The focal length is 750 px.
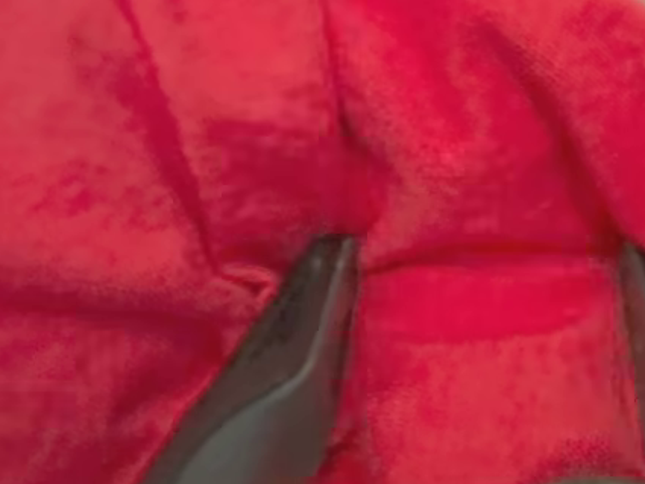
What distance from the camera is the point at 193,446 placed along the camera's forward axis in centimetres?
7.5

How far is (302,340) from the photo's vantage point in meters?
0.086

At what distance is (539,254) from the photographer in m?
0.100

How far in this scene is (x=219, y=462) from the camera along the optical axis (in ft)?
0.241
